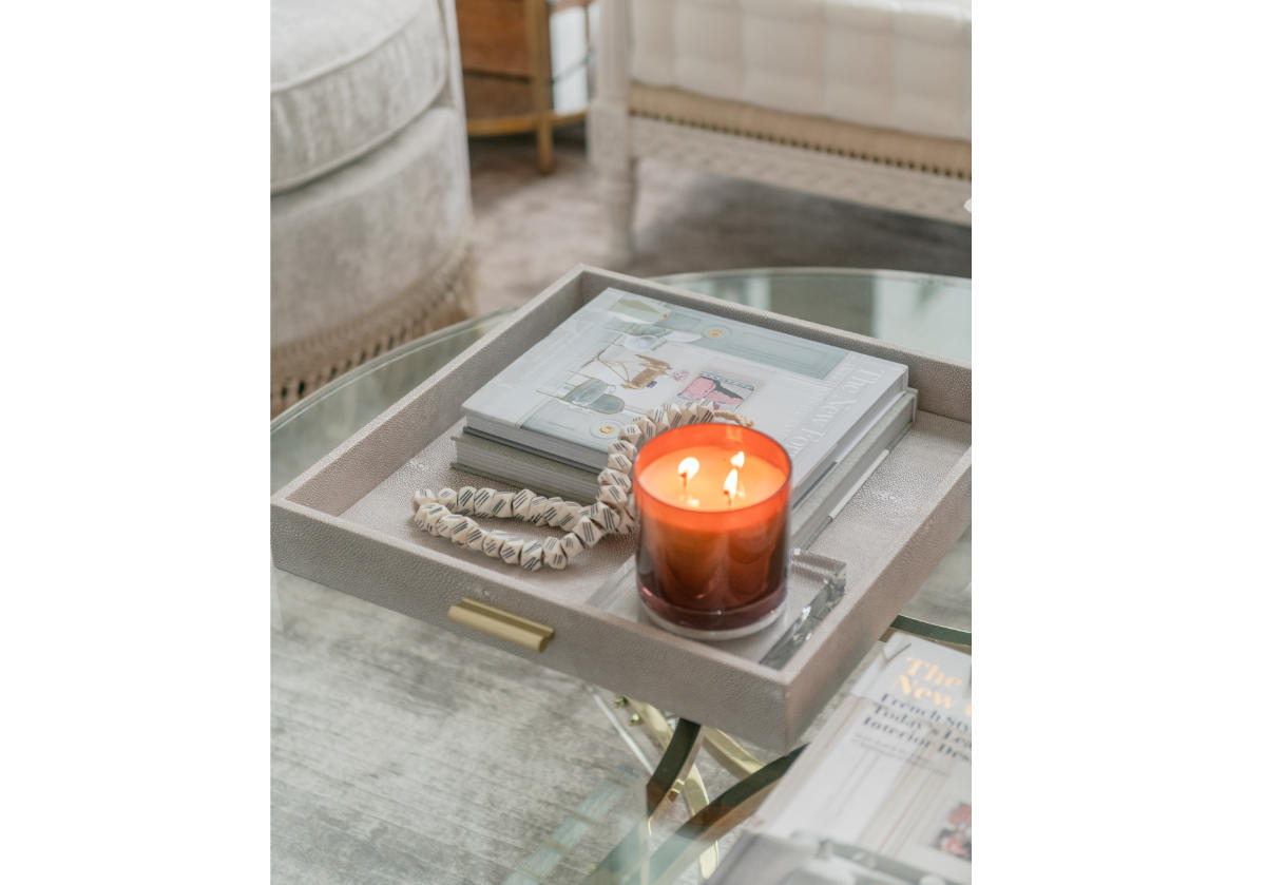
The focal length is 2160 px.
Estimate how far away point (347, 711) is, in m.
1.534
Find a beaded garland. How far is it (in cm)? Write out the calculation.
Location: (555, 510)
Edge pixels: (433, 535), (749, 423)
Apparent size = √((749 - 433)² + (535 - 423)²) = 335 px
Physical size ≈ 21.7 cm
Distance from the camera = focal length × physical size / apparent size = 2160 × 21.7 / 335 = 139.9 cm
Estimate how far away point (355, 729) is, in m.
1.517
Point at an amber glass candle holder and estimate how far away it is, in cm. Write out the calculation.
Location: (711, 531)
Edge pixels: (711, 424), (714, 637)
Apparent size = √((714 - 711)² + (637 - 424)²) = 213 px
Physical size ≈ 12.7 cm
Distance from the camera = focal length × physical size / apparent size = 2160 × 12.7 / 213 = 128.8 cm
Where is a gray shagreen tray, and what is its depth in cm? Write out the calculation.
Location: (587, 600)
Edge pixels: (272, 519), (941, 555)
Apparent size = √((941 - 272)² + (555 - 519)²) = 670 px
Physical size ≈ 42.8 cm
Distance from the camera = focal length × physical size / apparent size = 2160 × 42.8 / 670 = 138.0 cm
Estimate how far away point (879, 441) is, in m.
1.481
